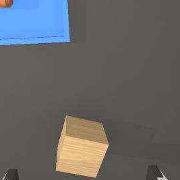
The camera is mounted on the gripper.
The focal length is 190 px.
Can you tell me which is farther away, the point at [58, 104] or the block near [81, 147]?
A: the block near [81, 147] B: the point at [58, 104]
B: the point at [58, 104]
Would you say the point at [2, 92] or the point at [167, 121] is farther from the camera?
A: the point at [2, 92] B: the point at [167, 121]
B: the point at [167, 121]
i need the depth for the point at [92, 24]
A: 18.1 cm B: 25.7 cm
A: 18.1 cm
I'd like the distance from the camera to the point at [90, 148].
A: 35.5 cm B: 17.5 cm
B: 17.5 cm
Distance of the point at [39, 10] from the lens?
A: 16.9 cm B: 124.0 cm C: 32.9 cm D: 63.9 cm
A: 16.9 cm
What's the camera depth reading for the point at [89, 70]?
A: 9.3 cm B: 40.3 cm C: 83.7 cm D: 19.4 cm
D: 19.4 cm
